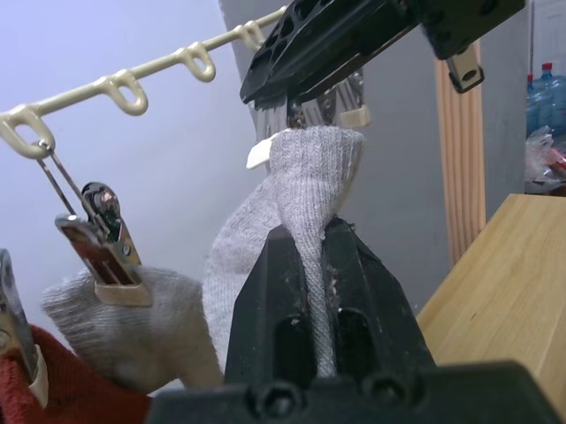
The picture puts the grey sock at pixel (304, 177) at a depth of 9.4 cm.
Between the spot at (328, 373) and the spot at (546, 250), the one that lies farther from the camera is the spot at (546, 250).
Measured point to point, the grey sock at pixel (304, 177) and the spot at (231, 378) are 5.2 cm apart.
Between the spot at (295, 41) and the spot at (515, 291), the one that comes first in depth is the spot at (295, 41).
